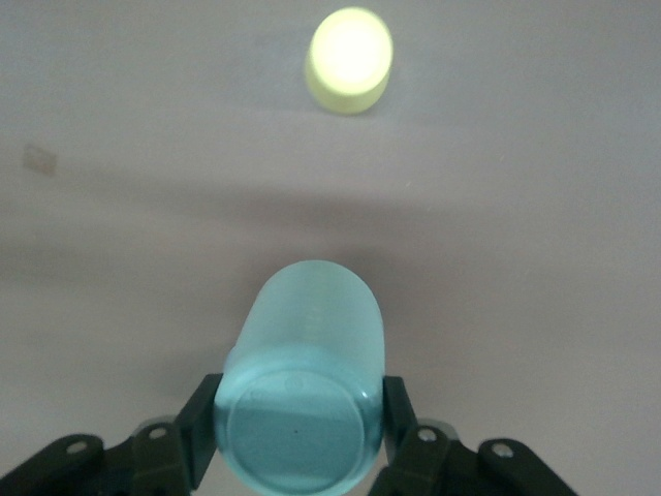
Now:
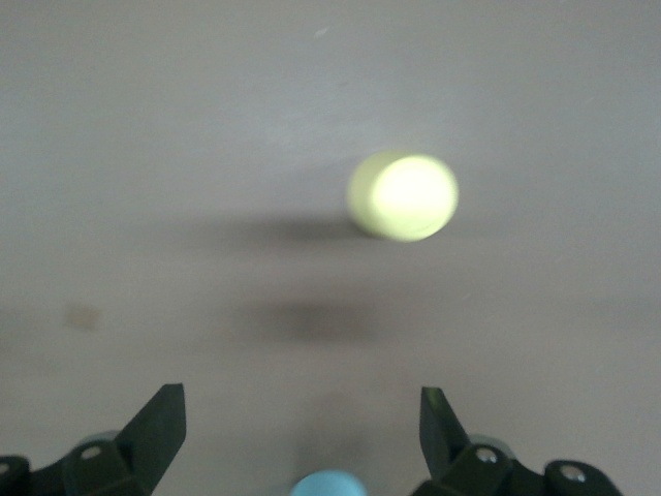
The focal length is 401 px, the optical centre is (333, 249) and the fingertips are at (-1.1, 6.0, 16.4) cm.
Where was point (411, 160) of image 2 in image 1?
[349, 11]
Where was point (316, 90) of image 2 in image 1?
out of view
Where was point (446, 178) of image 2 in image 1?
[381, 30]
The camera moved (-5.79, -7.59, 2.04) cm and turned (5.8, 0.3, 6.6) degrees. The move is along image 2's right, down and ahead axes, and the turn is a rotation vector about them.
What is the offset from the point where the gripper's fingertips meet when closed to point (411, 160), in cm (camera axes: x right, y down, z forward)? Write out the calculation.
Same point in image 1: (349, 11)
Lens distortion: small
With the camera's turn undone = (349, 11) rotated by (-5.8, -0.3, -6.6) degrees = (322, 63)
Disparity in y = 63 - 160 = -97 px
Pixels from centre = 63 - 249 = -186 px
Depth = (focal length * move down - pixels from centre * move ahead) / disparity = (401 * (-7.59) - (-186) * 2.04) / (-97) = (-3043.59 - (-379.44)) / (-97) = -2664.15 / (-97) = 27.5 cm
Right of the camera = (x - centre x) * depth / focal length = (411 - 333) * 27.5 / 401 = 5.3 cm
Down from the camera = (y - centre y) * depth / focal length = (160 - 249) * 27.5 / 401 = -6.1 cm
Offset = (right, down, depth) - fingertips = (5.3, -6.1, 27.5) - (-1.1, 6.0, 16.4) = (6.4, -12.1, 11.1) cm
Between the fingers? no
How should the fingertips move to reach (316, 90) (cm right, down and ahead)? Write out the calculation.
Same point in image 1: out of view, so can't triangulate
Depth by eye ≈ 33.2 cm
Right of the camera = (x - centre x) * depth / focal length = (316 - 333) * 33.2 / 401 = -1.4 cm
Down from the camera = (y - centre y) * depth / focal length = (90 - 249) * 33.2 / 401 = -13.2 cm
Offset = (right, down, depth) - fingertips = (-1.4, -13.2, 33.2) - (-1.1, 6.0, 16.4) = (-0.3, -19.2, 16.8) cm
Between the fingers? no
